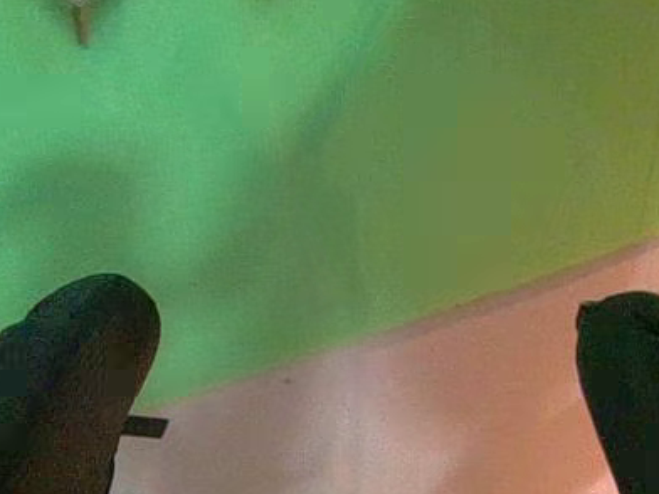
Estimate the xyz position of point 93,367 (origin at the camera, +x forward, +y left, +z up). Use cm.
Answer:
(7.8, 2.7, -1.4)

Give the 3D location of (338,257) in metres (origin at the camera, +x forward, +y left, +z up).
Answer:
(0.405, -0.005, -0.007)

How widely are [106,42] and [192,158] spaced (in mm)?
68

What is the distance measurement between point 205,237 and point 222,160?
0.148ft

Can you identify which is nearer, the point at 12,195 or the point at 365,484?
the point at 12,195

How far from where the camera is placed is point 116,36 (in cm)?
28.9

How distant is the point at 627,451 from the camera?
8.8cm

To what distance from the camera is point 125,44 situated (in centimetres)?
29.2

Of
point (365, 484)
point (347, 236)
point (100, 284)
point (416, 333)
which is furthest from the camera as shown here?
point (365, 484)

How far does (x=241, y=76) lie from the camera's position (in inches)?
12.61

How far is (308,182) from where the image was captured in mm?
368

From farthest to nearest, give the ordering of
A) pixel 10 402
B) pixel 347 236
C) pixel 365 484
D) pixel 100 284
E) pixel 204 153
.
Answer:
pixel 365 484 → pixel 347 236 → pixel 204 153 → pixel 100 284 → pixel 10 402

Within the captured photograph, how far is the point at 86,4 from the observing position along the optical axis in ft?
0.908

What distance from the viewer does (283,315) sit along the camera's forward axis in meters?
0.412

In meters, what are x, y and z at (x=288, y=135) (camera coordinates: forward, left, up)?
(0.348, 0.021, 0.056)

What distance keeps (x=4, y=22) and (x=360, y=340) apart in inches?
11.03

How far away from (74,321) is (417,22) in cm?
30.0

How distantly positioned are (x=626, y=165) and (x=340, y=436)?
10.65 inches

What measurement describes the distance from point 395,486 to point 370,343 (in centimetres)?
18.7

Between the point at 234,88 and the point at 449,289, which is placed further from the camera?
the point at 449,289

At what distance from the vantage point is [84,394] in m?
0.075

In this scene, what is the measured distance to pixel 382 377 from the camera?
0.484 meters

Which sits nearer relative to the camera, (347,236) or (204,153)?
(204,153)
